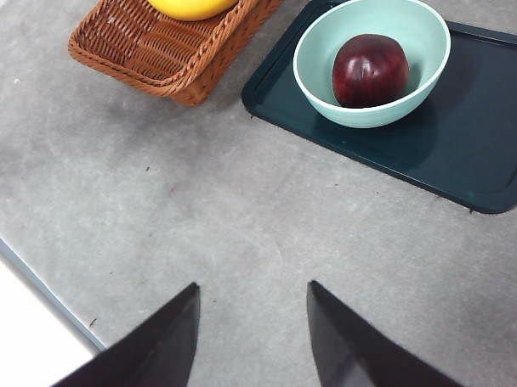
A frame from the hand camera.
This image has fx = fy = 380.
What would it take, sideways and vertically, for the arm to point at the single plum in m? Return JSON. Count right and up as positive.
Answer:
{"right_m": 0.093, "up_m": 0.060}
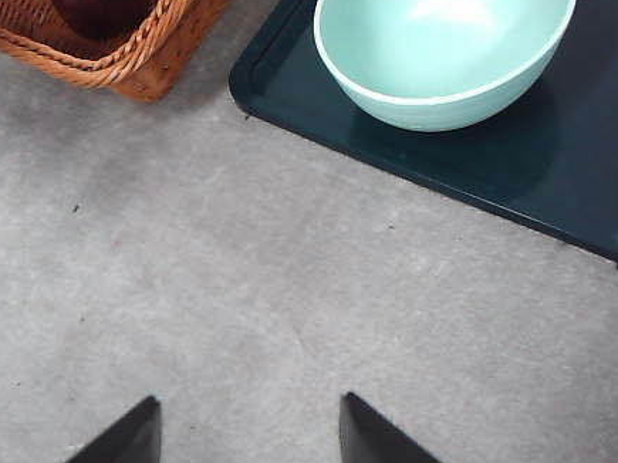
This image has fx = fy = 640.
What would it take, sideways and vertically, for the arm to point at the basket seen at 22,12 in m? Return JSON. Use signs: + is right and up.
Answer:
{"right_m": -0.163, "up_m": 0.072}
